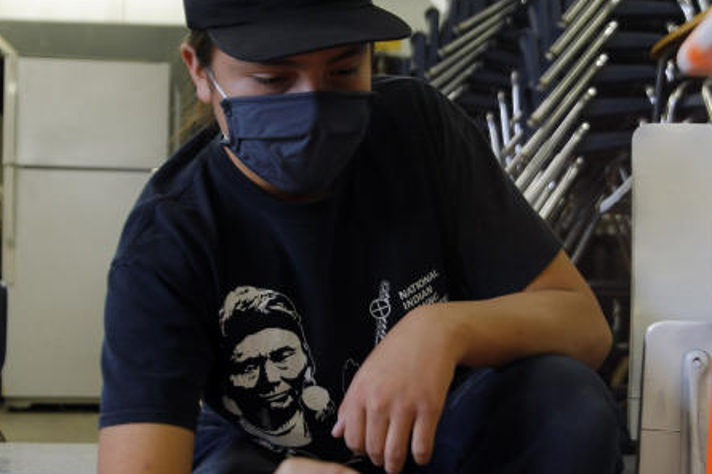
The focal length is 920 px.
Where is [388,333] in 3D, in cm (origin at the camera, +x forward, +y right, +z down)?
(116, 4, 12)

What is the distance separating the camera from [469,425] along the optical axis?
4.03 feet

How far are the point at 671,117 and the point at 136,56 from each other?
7.15 meters

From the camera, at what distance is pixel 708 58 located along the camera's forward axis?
0.67 m

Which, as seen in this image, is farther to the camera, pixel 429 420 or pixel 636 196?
pixel 636 196

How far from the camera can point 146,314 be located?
1.13m

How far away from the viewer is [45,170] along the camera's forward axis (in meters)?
6.03

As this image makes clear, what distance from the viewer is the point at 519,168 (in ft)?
10.3

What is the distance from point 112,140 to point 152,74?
0.50 metres

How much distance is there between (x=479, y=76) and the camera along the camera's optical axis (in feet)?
13.6

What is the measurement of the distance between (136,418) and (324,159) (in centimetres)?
39

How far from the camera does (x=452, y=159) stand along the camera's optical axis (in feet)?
4.48

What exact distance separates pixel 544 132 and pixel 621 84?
305 mm

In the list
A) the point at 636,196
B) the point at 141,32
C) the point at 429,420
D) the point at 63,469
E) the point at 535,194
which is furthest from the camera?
the point at 141,32

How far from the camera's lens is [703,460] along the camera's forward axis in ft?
3.84

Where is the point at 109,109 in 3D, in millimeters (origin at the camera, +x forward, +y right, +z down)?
(6070, -1556, -788)

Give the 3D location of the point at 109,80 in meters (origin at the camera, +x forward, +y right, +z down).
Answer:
(6.09, -1.55, -0.97)

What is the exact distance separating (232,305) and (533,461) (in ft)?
1.48

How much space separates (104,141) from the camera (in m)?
6.06

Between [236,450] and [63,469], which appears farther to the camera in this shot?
[63,469]

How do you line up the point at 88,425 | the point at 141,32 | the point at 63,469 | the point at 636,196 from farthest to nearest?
1. the point at 141,32
2. the point at 88,425
3. the point at 63,469
4. the point at 636,196

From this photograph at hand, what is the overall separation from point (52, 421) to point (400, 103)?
15.3ft

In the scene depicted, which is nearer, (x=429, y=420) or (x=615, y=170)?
(x=429, y=420)
